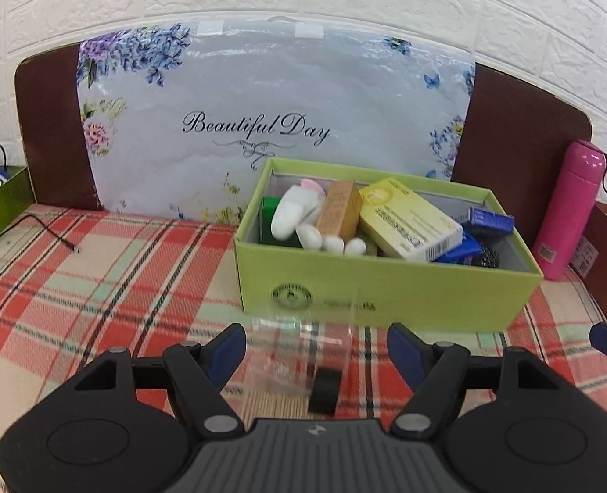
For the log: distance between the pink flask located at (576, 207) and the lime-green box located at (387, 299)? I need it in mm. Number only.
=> 299
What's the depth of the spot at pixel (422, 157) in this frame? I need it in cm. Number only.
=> 35.6
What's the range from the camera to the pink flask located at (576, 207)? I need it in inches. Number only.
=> 12.2
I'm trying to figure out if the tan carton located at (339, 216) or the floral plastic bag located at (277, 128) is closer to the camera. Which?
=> tan carton
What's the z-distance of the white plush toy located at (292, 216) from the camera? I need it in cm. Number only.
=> 27.8
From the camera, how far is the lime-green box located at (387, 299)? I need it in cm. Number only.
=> 27.3
